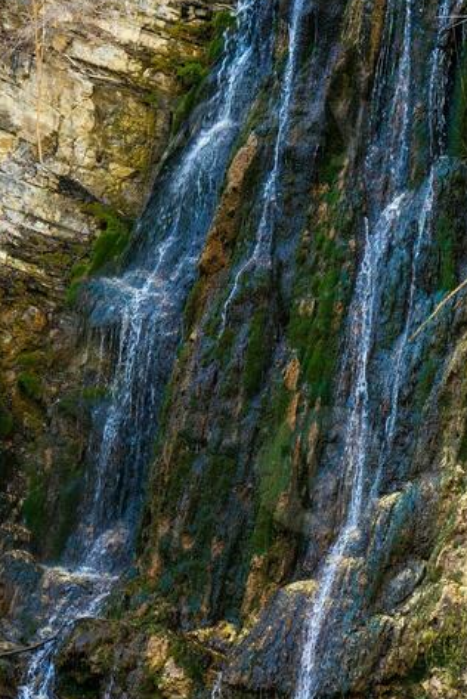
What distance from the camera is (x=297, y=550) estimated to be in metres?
7.14

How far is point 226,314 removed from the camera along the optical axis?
8439mm

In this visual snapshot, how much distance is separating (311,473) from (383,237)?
205 centimetres

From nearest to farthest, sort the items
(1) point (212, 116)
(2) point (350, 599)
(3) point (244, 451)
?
1. (2) point (350, 599)
2. (3) point (244, 451)
3. (1) point (212, 116)

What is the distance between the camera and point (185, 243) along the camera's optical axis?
32.5 feet

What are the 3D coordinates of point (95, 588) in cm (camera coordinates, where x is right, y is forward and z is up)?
(-119, 807, -206)

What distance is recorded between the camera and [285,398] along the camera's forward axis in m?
7.81

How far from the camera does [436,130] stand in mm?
8300

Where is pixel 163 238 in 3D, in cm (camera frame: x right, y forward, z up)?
(-73, 1015, 112)

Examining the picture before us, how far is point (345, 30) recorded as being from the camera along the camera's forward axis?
924cm

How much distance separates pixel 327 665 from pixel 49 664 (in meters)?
2.29

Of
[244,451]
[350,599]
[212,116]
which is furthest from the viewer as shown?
[212,116]

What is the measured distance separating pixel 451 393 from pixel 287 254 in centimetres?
234

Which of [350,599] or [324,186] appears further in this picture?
[324,186]

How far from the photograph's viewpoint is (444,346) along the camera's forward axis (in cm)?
706

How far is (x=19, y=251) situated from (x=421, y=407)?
5.07m

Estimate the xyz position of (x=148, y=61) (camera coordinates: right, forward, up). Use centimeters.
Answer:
(-97, 1143, 321)

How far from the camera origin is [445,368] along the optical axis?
6.91m

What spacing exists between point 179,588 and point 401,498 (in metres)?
1.96

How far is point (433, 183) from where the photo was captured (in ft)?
25.7

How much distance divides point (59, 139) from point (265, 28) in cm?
244

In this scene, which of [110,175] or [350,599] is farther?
[110,175]
